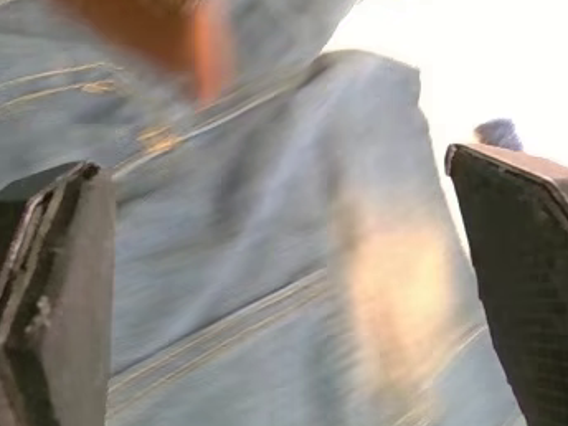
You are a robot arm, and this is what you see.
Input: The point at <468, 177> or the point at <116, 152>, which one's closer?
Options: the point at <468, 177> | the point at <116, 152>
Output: the point at <468, 177>
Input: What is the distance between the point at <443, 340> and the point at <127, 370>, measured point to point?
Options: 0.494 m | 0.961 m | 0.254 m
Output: 0.254 m
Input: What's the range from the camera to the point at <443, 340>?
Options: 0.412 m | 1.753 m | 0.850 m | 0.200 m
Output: 0.412 m
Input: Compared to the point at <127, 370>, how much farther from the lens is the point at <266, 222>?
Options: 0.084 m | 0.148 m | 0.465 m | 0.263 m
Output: 0.084 m
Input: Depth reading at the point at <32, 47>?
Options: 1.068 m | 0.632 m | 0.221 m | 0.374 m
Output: 0.221 m
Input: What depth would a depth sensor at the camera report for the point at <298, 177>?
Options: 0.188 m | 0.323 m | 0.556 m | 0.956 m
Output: 0.323 m
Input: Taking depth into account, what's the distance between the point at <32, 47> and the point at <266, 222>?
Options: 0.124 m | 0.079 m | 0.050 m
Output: 0.124 m
